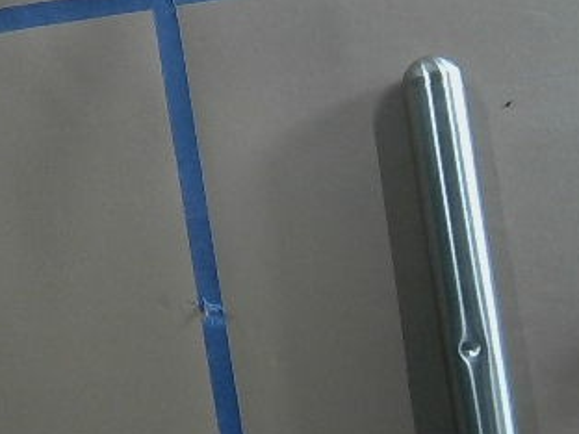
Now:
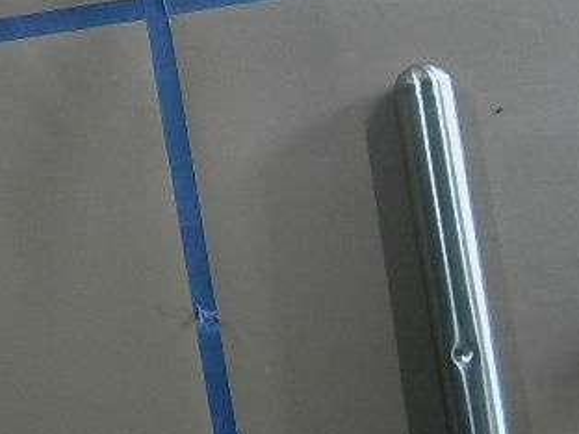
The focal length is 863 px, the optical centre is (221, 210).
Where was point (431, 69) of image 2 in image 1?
[441, 61]
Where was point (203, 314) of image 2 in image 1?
[208, 307]
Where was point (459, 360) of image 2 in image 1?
[466, 355]
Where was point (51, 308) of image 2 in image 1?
[55, 300]
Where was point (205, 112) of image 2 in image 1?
[212, 103]
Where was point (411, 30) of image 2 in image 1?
[420, 22]
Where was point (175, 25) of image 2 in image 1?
[182, 15]
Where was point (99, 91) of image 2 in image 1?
[105, 82]
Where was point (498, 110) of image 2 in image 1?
[508, 103]
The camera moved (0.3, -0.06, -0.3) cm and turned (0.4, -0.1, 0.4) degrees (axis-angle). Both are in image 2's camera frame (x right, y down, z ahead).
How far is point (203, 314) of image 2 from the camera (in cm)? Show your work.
Match in image 1: (208, 307)
Lens distortion: small
Corrected for the turn = (208, 307) rotated by (-0.4, 0.1, -0.4) degrees = (210, 313)
Shift in x = 210 - 203 = 7 px, too small to triangulate
Estimated depth ≈ 36.4 cm
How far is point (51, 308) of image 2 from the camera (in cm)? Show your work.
Match in image 1: (55, 300)
Lens distortion: small
Corrected for the turn = (55, 300) rotated by (-0.4, 0.1, -0.4) degrees = (57, 307)
Shift in x = 57 - 51 = 6 px, too small to triangulate
Estimated depth ≈ 36.3 cm
